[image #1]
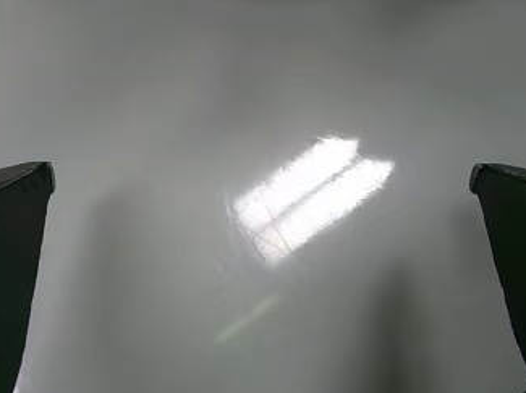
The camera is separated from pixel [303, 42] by 15 centimetres.
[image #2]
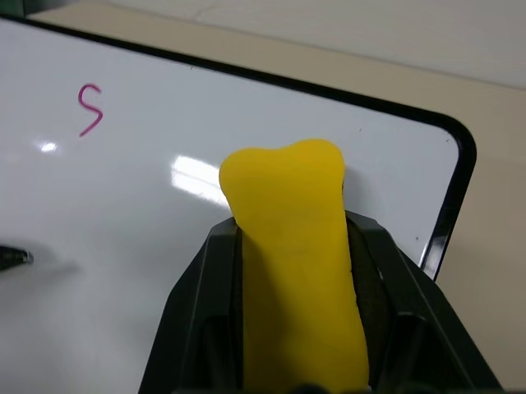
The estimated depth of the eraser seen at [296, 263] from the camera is 8 centimetres.
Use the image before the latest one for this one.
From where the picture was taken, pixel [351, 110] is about 14 centimetres away.
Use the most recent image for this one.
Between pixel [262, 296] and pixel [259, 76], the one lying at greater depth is pixel [259, 76].
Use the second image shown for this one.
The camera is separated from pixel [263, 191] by 9 centimetres.
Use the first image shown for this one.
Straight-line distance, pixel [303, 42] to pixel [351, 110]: 2 centimetres.
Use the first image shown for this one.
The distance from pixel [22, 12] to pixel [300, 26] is 7 centimetres.
